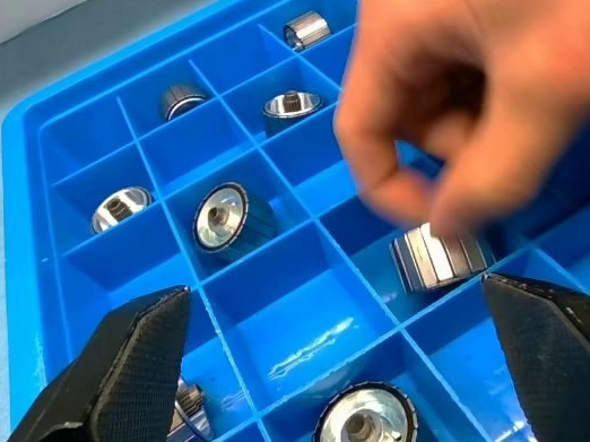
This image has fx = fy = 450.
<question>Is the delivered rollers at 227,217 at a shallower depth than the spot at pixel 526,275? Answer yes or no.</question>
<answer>No.</answer>
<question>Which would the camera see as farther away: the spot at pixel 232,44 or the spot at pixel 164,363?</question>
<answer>The spot at pixel 232,44.</answer>
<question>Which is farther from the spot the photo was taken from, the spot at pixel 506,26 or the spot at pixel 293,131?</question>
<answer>The spot at pixel 293,131.</answer>
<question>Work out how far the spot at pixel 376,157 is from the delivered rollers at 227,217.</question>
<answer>3.2 inches.</answer>
